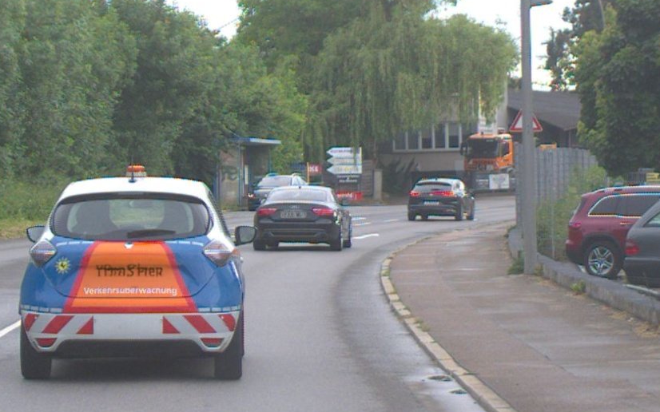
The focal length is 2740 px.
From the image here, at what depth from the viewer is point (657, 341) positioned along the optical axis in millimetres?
23254

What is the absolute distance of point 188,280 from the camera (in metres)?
20.0

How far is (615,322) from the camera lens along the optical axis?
84.9 feet

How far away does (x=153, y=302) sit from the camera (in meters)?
19.8

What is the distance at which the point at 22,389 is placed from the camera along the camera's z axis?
19.4m

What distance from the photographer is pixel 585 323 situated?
26.3 m

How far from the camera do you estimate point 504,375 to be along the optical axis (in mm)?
20348

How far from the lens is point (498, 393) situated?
18.7 m

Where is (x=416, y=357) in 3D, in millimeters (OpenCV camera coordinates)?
(727, 1265, 23153)

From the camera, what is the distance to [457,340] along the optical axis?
24566 mm
